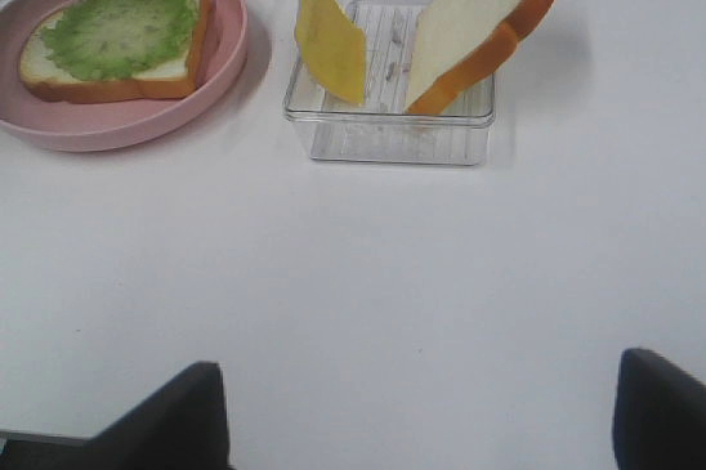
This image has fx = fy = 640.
On the horizontal axis of the image, the gripper is positioned relative to the plate near (61, 125) on the right.
In the image, the cheese slice near (330, 41) is, relative to the plate near (61, 125), on the right.
Gripper direction (vertical, image) to get closer to the cheese slice near (330, 41): up.
